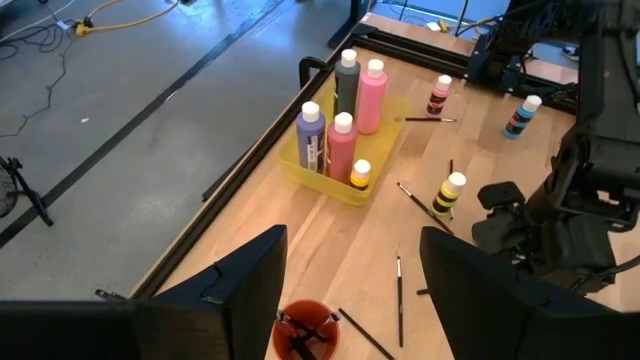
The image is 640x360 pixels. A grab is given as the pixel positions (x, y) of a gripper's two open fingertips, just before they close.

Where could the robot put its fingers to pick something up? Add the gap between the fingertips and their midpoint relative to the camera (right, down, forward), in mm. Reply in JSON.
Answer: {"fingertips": [[436, 181], [464, 197]], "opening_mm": 52, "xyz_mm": [216, 11, 548]}

